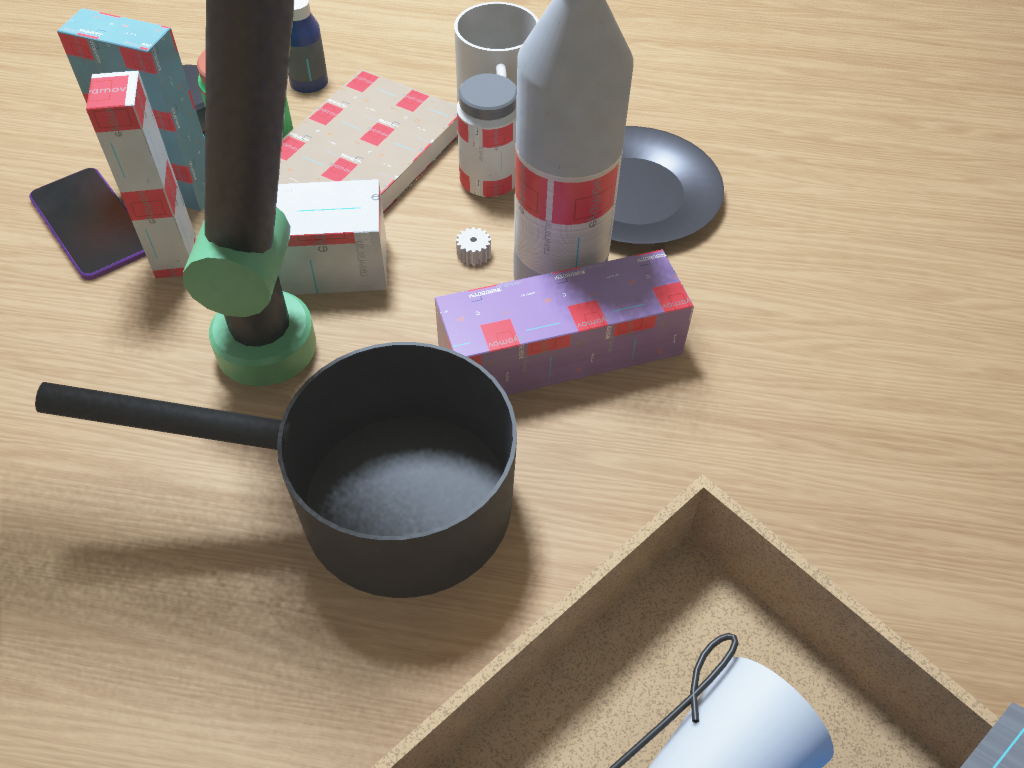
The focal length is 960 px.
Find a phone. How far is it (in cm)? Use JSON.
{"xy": [89, 223], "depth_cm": 92.9}
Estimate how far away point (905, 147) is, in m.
1.026
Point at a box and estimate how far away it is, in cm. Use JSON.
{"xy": [333, 237], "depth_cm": 83.3}
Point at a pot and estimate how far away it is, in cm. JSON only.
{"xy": [368, 460], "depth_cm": 77.4}
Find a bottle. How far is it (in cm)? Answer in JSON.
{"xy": [306, 52], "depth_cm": 103.1}
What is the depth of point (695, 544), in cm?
73.2
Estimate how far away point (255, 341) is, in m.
0.799
